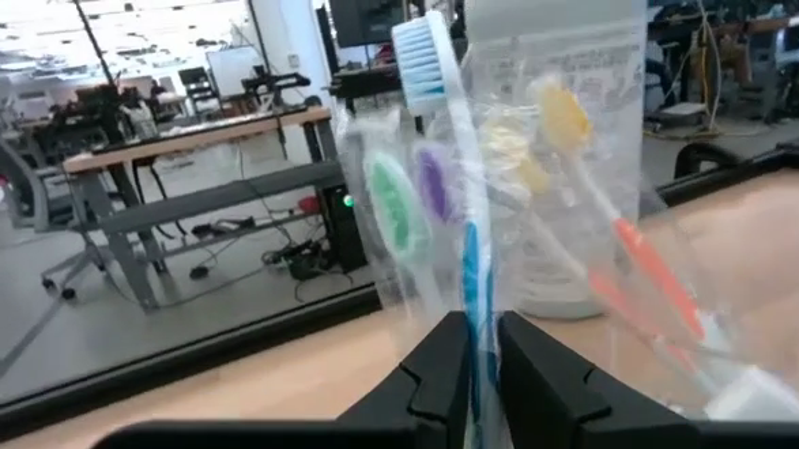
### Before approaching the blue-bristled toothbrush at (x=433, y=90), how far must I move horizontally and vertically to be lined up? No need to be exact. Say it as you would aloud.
left twelve millimetres, then up fifty-five millimetres

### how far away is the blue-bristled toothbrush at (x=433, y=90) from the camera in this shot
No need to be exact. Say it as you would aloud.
one hundred thirty-two millimetres

